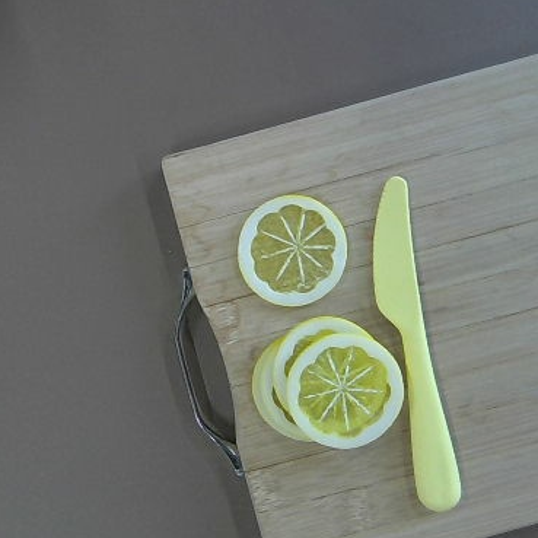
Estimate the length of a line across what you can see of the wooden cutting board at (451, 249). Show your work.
Real size ≈ 23.6 cm
Edges: (408, 90), (526, 523)
Size in the image = √((526 - 408)² + (523 - 90)²) = 449 px
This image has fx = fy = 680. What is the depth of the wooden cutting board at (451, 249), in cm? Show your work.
Depth = focal length × real size / size in the image = 680 × 23.6 / 449 = 35.7 cm
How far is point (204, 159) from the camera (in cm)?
36.7
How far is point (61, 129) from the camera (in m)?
0.385
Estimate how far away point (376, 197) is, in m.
0.363
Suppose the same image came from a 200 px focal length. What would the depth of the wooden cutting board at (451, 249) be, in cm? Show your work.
Depth = focal length × real size / size in the image = 200 × 23.6 / 449 = 10.5 cm
